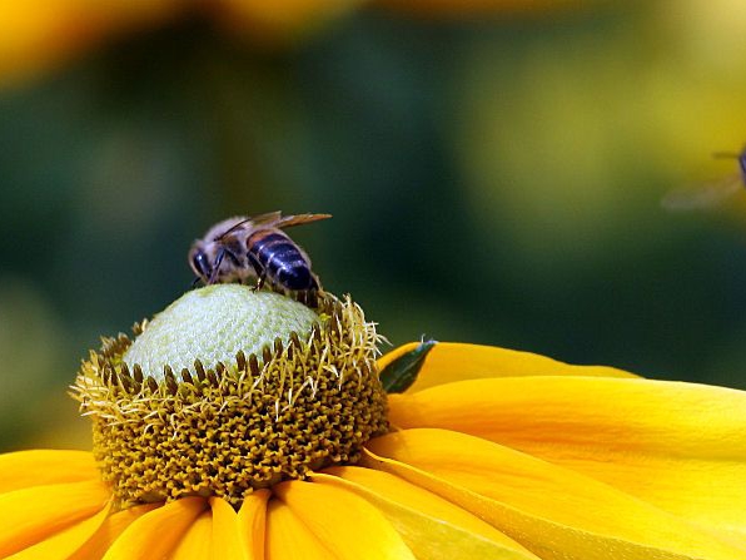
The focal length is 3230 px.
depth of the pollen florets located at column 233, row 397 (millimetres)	266
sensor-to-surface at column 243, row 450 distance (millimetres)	266
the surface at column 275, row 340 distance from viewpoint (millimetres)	270
